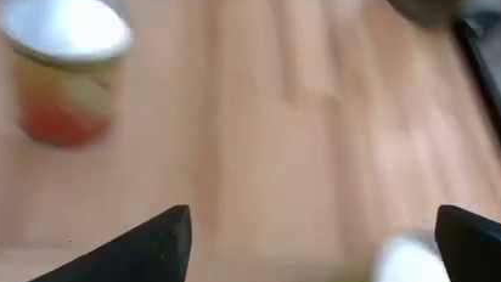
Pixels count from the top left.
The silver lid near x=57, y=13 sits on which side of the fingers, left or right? Left
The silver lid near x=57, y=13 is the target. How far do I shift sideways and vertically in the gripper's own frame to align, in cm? 13.7 cm to the left and 5.1 cm up
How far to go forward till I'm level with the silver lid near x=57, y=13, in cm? 13.6 cm
